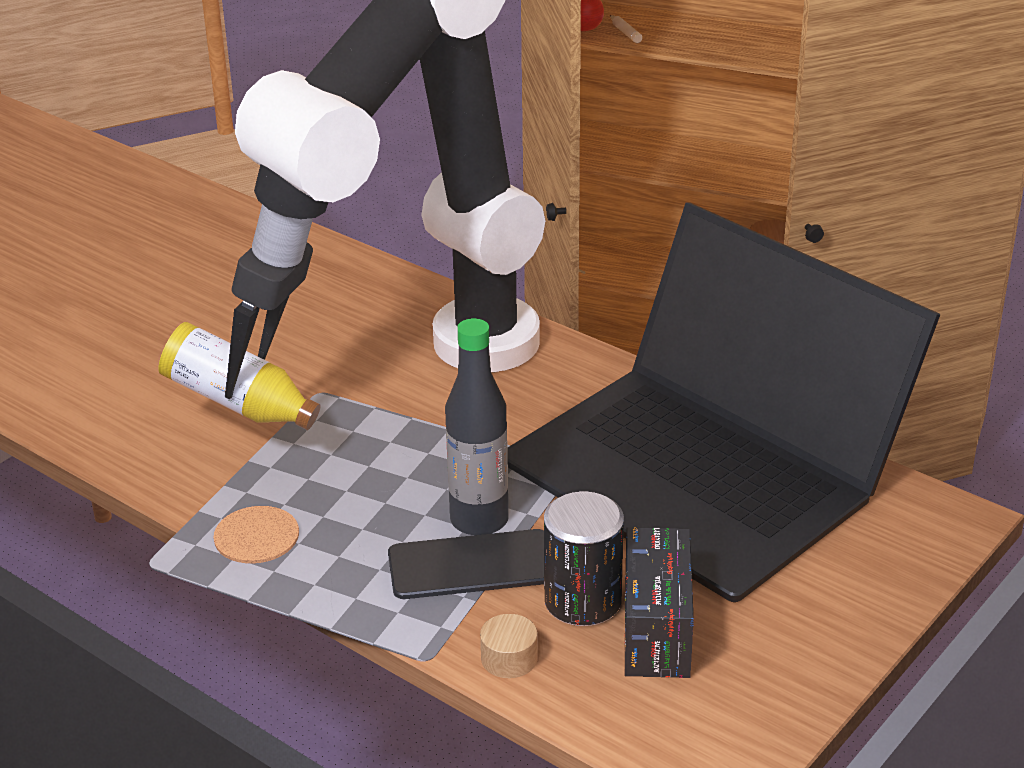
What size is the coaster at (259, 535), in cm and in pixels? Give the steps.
Physical size ≈ 8.5 cm
Edges: (214, 535), (298, 535)
Size in pixels = 298 - 214 = 84 px
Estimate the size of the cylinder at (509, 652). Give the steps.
Physical size ≈ 5.9 cm
Edges: (509, 614), (509, 677)
Size in pixels = 677 - 614 = 63 px
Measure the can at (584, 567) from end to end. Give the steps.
Physical size ≈ 12.6 cm
Edges: (584, 492), (584, 625)
Size in pixels = 625 - 492 = 133 px
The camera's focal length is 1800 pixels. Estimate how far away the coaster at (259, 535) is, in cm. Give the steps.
Distance from the camera = focal length * physical size / size in pixels = 1800 * 8.5 / 84 = 182.1 cm
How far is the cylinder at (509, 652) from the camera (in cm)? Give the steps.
Distance from the camera = focal length * physical size / size in pixels = 1800 * 5.9 / 63 = 168.6 cm
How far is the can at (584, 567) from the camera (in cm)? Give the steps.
Distance from the camera = focal length * physical size / size in pixels = 1800 * 12.6 / 133 = 170.5 cm
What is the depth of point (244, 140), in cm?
168.7
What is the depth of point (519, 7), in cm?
471.1
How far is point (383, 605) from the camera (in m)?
1.73
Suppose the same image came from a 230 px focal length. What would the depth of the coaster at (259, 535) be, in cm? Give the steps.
Distance from the camera = focal length * physical size / size in pixels = 230 * 8.5 / 84 = 23.3 cm
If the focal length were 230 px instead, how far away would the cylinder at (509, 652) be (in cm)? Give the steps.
Distance from the camera = focal length * physical size / size in pixels = 230 * 5.9 / 63 = 21.5 cm
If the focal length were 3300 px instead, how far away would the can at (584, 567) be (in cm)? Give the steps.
Distance from the camera = focal length * physical size / size in pixels = 3300 * 12.6 / 133 = 312.6 cm
